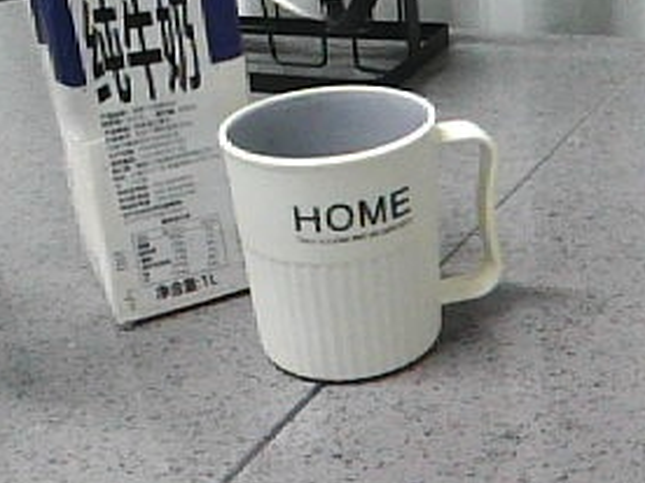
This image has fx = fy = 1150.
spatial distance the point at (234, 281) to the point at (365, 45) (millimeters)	380
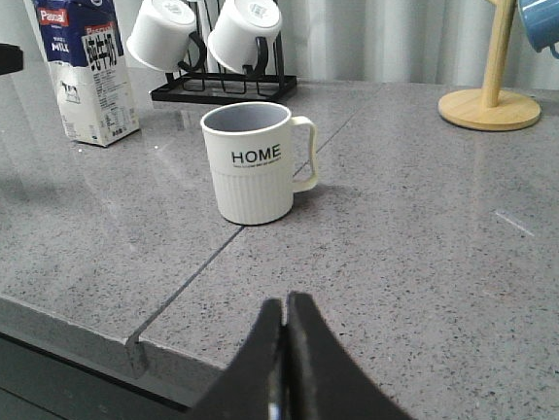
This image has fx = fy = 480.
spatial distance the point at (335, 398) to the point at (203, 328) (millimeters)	286
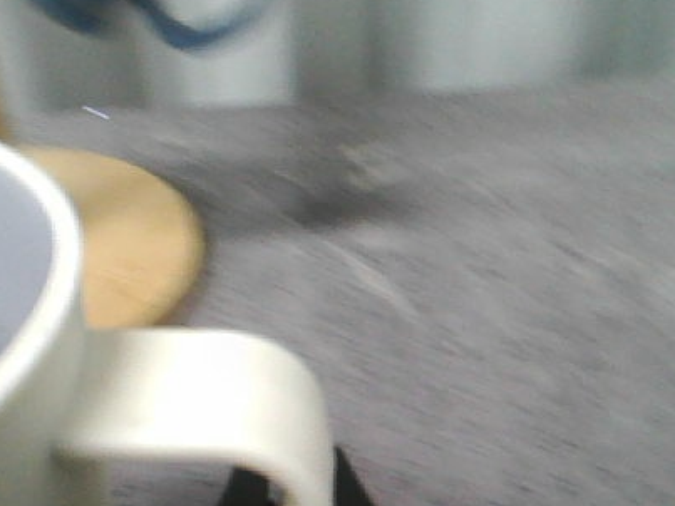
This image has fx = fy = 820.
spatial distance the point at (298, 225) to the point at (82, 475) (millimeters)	227
